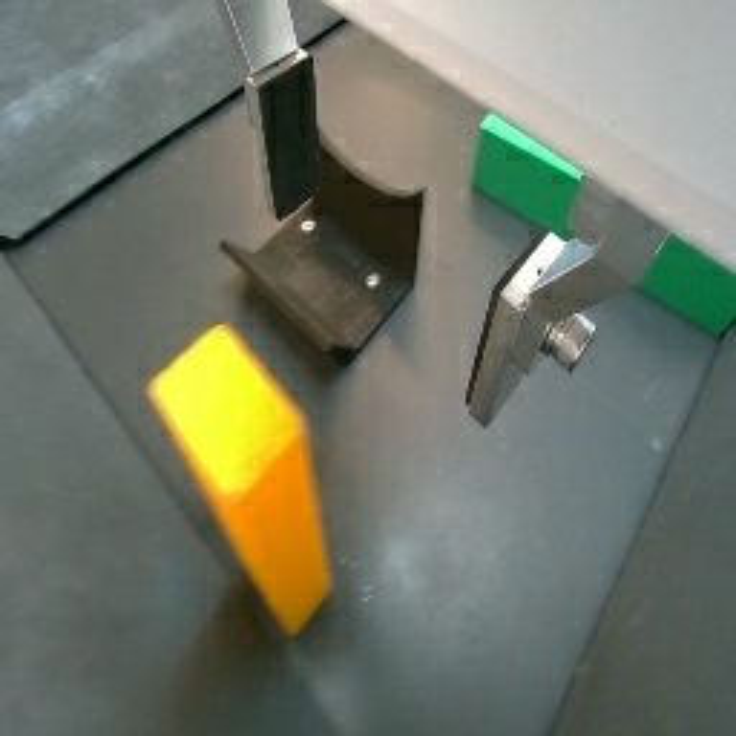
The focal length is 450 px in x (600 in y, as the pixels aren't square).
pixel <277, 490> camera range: 0.157 metres
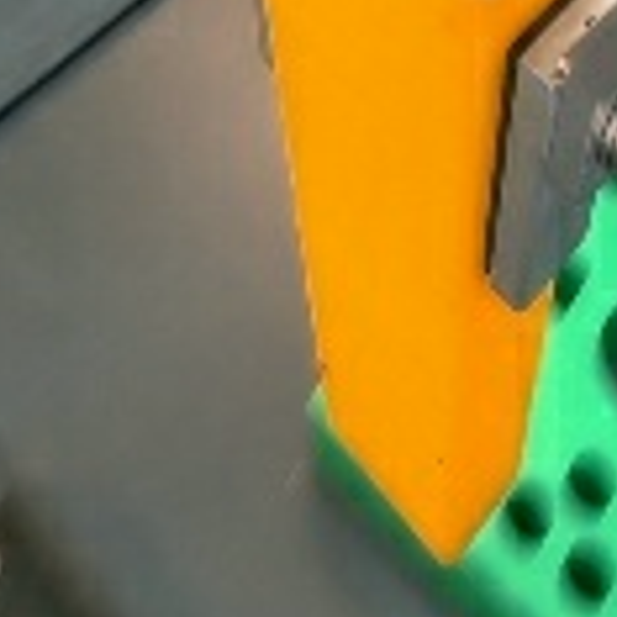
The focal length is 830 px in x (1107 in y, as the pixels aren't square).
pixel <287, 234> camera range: 0.490 metres
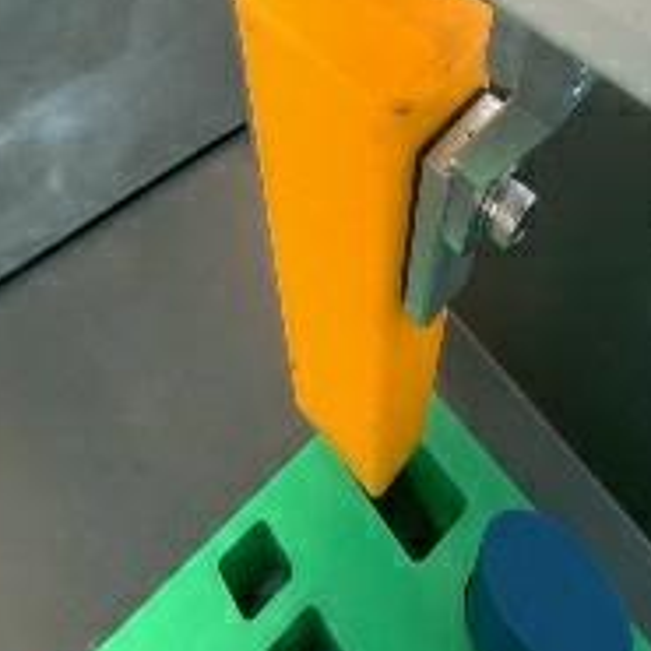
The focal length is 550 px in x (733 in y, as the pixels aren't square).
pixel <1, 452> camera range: 0.351 metres
